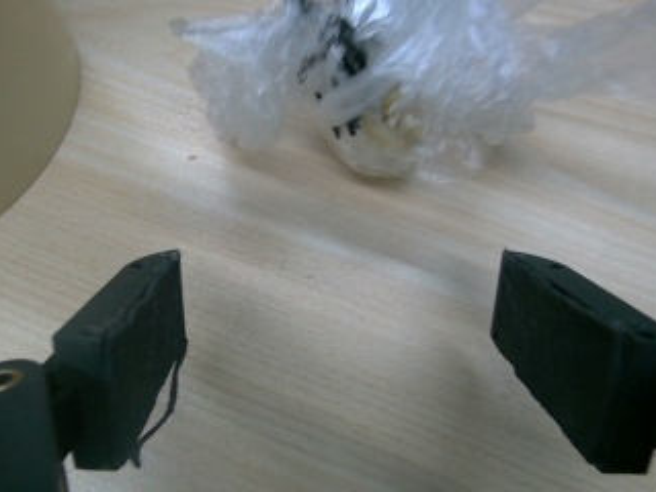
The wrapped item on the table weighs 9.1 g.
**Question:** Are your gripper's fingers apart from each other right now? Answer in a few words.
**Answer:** Yes, they're apart.

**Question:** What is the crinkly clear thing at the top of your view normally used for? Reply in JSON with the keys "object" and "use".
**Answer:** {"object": "clear plastic wrapping", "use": "covering and protecting what's inside"}

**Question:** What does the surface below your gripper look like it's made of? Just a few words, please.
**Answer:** Light-coloured wood or wood laminate.

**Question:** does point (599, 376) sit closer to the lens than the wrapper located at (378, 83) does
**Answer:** Yes

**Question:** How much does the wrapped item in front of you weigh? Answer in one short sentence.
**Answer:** The wrapped item weighs 9.1 g.

